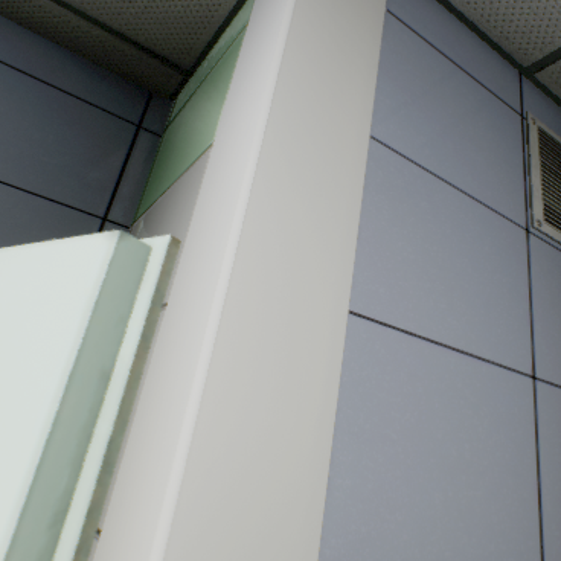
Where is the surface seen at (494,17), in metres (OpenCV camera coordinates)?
(0.76, -0.93, 1.57)

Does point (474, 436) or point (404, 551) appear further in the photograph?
point (474, 436)

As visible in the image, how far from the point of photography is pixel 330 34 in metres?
1.20

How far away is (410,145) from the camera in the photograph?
1332 millimetres

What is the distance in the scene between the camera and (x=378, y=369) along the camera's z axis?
1.11 m

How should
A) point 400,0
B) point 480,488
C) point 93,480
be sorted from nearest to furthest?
point 93,480, point 480,488, point 400,0

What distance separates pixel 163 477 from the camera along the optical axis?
84cm

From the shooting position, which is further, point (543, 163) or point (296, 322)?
point (543, 163)

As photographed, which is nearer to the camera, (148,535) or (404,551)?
(148,535)

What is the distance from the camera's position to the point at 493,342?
1.34 m

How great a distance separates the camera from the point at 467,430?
1.21 meters

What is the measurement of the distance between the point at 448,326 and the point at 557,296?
59 cm

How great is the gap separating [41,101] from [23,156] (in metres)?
0.26

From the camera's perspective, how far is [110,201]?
2.15 m

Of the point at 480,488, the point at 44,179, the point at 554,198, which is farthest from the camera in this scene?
the point at 44,179

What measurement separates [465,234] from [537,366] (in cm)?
46

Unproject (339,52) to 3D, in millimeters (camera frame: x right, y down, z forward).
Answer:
(156, -595, 1208)

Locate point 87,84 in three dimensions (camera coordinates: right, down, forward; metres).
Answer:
(-0.85, -0.88, 2.20)

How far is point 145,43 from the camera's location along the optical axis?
2.04 metres

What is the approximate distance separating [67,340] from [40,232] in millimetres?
1485

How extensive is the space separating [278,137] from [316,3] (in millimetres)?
445

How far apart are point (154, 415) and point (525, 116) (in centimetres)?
164

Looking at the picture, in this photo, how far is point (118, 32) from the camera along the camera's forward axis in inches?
80.2
